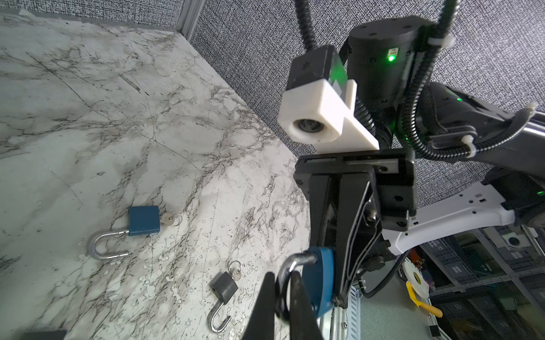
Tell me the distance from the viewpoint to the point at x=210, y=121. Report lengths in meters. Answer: 0.471 meters.
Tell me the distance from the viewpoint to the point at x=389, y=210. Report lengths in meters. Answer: 0.169 meters.
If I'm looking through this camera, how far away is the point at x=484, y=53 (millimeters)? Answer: 462 millimeters.
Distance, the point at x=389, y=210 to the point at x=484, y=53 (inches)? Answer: 22.9 inches.
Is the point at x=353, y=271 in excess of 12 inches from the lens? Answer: No.
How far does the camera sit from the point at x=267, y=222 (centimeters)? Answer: 41.8 centimeters.
